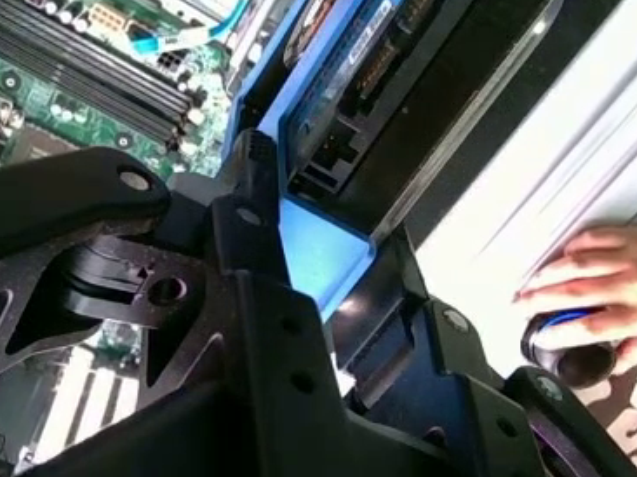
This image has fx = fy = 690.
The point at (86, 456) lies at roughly 2.7 inches from the camera.
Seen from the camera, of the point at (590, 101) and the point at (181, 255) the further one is the point at (590, 101).
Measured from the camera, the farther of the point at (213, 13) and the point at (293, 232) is the point at (213, 13).
